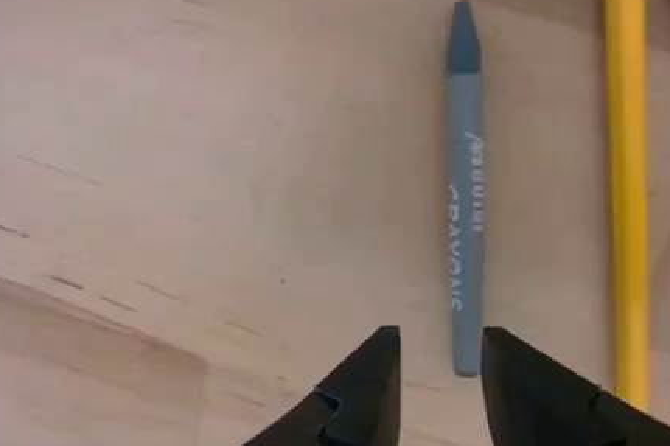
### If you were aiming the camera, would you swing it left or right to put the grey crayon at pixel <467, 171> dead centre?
right

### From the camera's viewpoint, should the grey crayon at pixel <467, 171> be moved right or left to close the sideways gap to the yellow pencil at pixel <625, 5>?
right

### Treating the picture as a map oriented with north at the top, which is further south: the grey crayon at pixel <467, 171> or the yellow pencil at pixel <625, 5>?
the grey crayon

